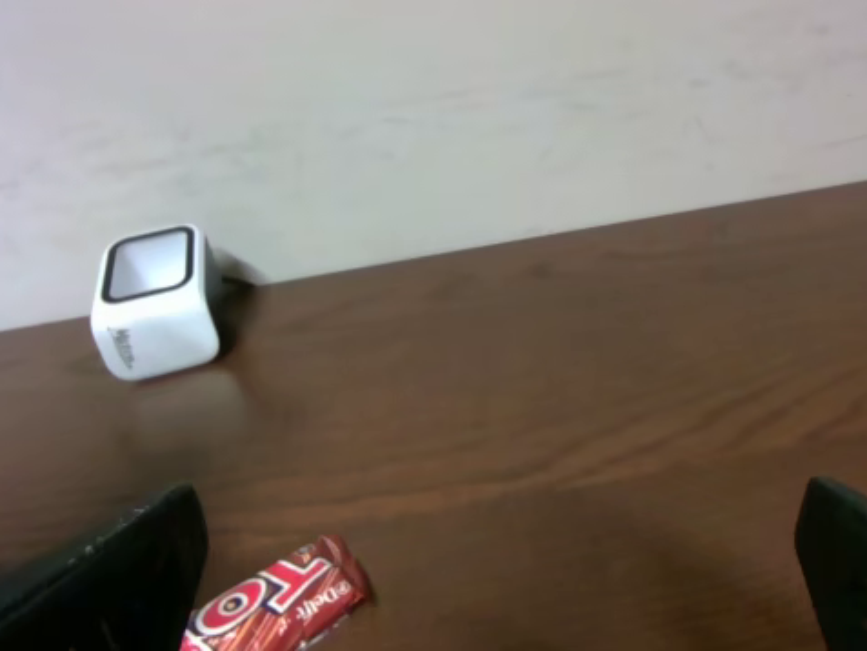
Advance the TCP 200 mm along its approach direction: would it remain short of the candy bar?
no

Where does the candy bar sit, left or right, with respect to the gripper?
left

